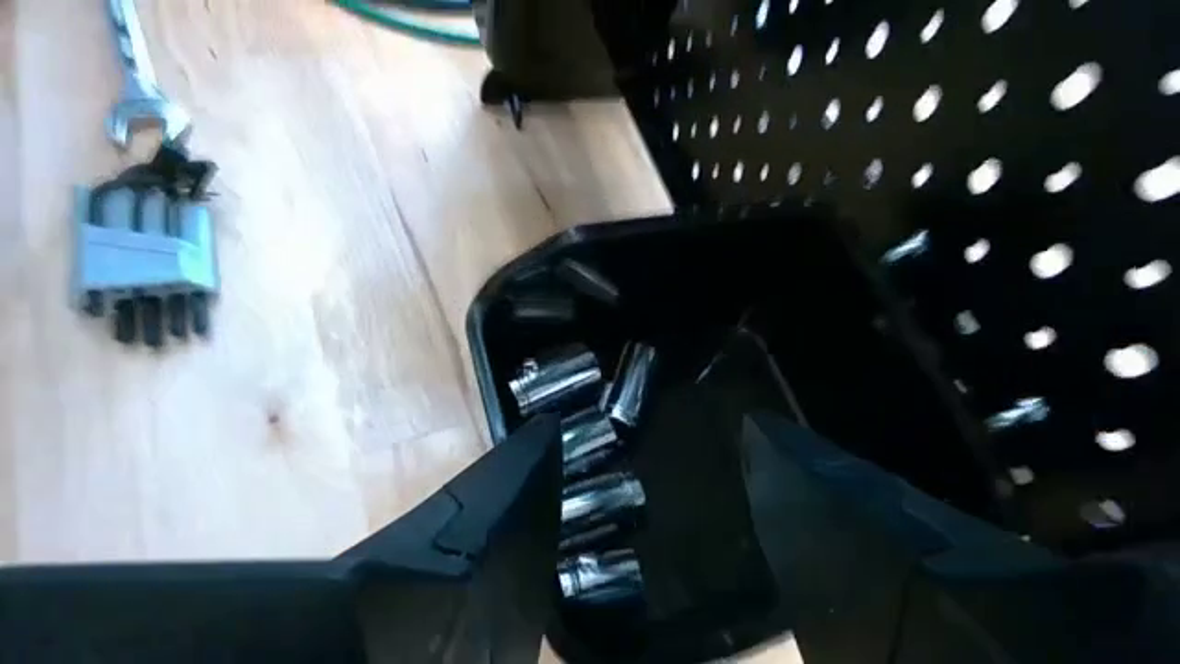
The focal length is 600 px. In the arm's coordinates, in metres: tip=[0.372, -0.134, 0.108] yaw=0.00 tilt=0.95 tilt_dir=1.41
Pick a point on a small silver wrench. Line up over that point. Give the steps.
Small silver wrench: at (141, 107)
Spot straight below the gripper: (552, 569)
Offset right in the picture ~ -0.191 m
Offset up in the picture ~ 0.176 m
Picture right, in the arm's axes = (cos(yaw), sin(yaw)) = (cos(0.00), sin(0.00)) = (1.000, 0.000)
Picture up, in the arm's axes = (-sin(yaw), cos(yaw)) = (0.000, 1.000)
Move = offset right * picture right + offset up * picture up = -0.191 * (1.000, 0.000) + 0.176 * (0.000, 1.000) = (-0.191, 0.176) m
New position = tip + move = (0.372, -0.134) + (-0.191, 0.176) = (0.181, 0.042) m
Distance to move = sqrt((-0.191)**2 + 0.176**2) = 0.260 m
Lined up to begin with (within 0.02 m)? 0.260 >= 0.02, so no
